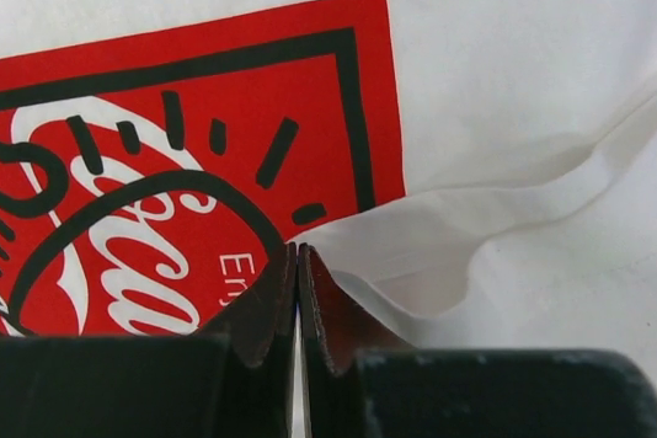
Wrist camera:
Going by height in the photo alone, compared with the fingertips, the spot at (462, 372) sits lower.
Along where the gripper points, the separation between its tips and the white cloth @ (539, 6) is 1.6 inches.
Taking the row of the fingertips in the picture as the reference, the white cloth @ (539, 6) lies above it.
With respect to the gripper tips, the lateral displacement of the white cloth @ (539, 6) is 2.6 inches to the right.
